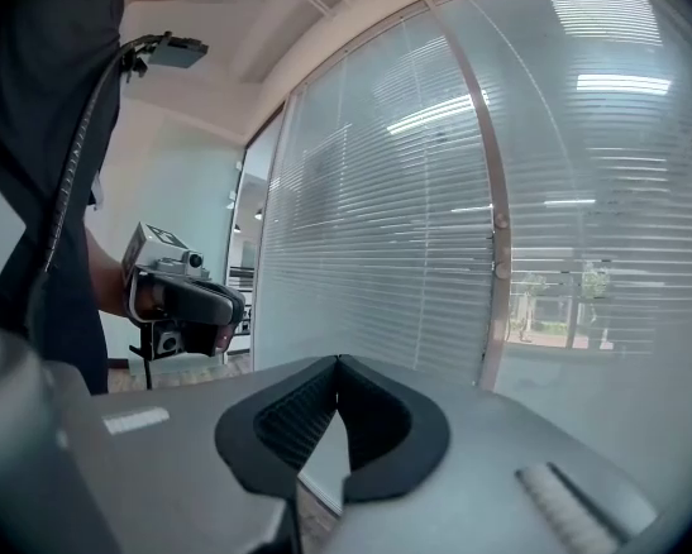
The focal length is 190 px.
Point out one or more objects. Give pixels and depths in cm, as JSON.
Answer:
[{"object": "pale vertical frame post", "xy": [500, 199], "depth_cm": 32.6}]

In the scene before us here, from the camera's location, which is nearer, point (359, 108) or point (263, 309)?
point (359, 108)

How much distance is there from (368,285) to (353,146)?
55.1 centimetres

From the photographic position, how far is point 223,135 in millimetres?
1588

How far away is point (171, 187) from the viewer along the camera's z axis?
1.335 m

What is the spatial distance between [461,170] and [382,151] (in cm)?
28.6

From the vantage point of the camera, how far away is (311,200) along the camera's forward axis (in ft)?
2.622

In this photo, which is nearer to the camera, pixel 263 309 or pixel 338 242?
pixel 338 242

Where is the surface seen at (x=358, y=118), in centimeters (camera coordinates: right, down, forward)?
(5.5, -66.4, 65.1)

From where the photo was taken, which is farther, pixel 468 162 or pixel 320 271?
pixel 320 271

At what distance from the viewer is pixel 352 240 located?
0.634 metres

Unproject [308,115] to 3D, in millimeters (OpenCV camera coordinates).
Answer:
(-228, -970, 917)

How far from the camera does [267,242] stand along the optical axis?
1041 mm

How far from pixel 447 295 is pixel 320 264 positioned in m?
0.464

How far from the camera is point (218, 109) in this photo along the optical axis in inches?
57.98

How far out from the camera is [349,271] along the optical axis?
0.631 metres

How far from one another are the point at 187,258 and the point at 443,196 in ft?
1.789

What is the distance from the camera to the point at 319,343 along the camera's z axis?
70.0 centimetres
